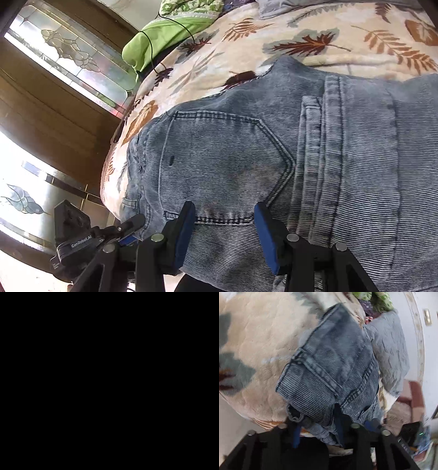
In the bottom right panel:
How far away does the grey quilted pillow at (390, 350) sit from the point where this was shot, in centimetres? 58.9 cm
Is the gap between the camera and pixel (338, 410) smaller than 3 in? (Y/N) N
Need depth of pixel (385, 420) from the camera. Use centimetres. 77.8 cm
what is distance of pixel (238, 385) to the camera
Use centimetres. 7.5 cm
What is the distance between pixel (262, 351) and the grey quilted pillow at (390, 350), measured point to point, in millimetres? 713 mm
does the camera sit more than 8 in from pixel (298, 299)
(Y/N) N
